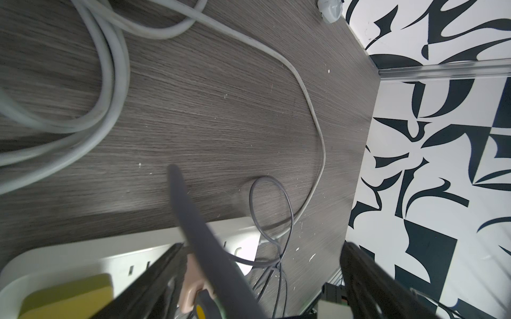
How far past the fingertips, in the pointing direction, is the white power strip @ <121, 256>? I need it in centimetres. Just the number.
2.9

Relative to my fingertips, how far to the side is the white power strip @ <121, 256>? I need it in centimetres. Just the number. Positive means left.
11.0

